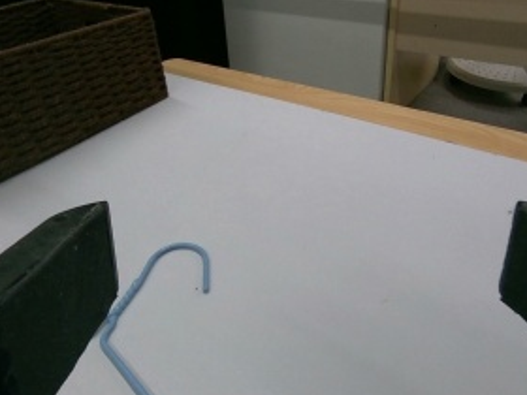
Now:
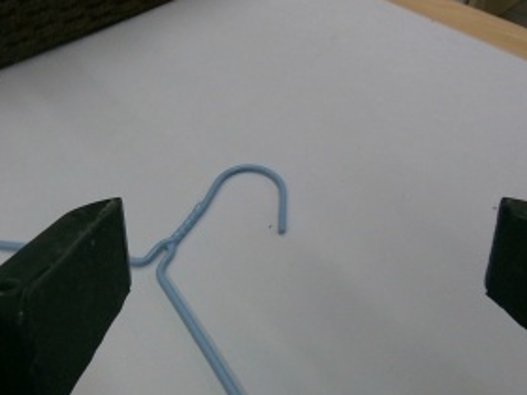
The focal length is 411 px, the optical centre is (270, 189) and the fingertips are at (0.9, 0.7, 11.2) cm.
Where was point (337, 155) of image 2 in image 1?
[251, 224]
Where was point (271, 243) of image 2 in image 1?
[199, 302]
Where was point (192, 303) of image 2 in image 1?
[132, 362]
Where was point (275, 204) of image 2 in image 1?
[201, 270]
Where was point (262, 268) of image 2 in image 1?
[192, 323]
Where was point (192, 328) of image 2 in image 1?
[133, 382]
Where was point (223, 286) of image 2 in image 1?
[158, 343]
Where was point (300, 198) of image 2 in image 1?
[224, 263]
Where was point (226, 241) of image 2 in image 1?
[160, 307]
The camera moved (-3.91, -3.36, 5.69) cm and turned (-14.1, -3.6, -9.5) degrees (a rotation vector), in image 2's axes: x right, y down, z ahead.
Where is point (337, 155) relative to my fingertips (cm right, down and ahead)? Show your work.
Same point in image 1: (251, 224)
Lens distortion: small
Corrected for the turn = (251, 224) rotated by (14.1, 3.6, 9.5) degrees = (280, 121)
Parallax in x = 280 - 337 = -57 px
Pixels from centre = 280 - 270 = 10 px
Depth = (focal length * move right - pixels from centre * move ahead) / parallax = (411 * (-3.91) - 10 * 5.69) / (-57) = (-1607.01 - 56.9) / (-57) = -1663.91 / (-57) = 29.2 cm
Right of the camera = (x - centre x) * depth / focal length = (337 - 270) * 29.2 / 411 = 4.8 cm
Down from the camera = (y - centre y) * depth / focal length = (155 - 189) * 29.2 / 411 = -2.4 cm
Offset = (right, down, depth) - fingertips = (4.8, -2.4, 29.2) - (0.9, 0.7, 11.2) = (3.9, -3.1, 18.0) cm
Between the fingers? no
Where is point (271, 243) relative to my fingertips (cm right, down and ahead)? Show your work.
Same point in image 1: (199, 302)
Lens distortion: small
Corrected for the turn = (199, 302) rotated by (14.1, 3.6, 9.5) degrees = (219, 188)
Parallax in y = 188 - 243 = -55 px
Pixels from centre = 188 - 189 = -1 px
Depth = (focal length * move down - pixels from centre * move ahead) / parallax = (411 * (-3.36) - (-1) * 5.69) / (-55) = (-1380.96 - (-5.69)) / (-55) = -1375.27 / (-55) = 25.0 cm
Right of the camera = (x - centre x) * depth / focal length = (271 - 270) * 25.0 / 411 = 0.1 cm
Down from the camera = (y - centre y) * depth / focal length = (243 - 189) * 25.0 / 411 = 3.3 cm
Offset = (right, down, depth) - fingertips = (0.1, 3.3, 25.0) - (0.9, 0.7, 11.2) = (-0.8, 2.6, 13.8) cm
Between the fingers? no
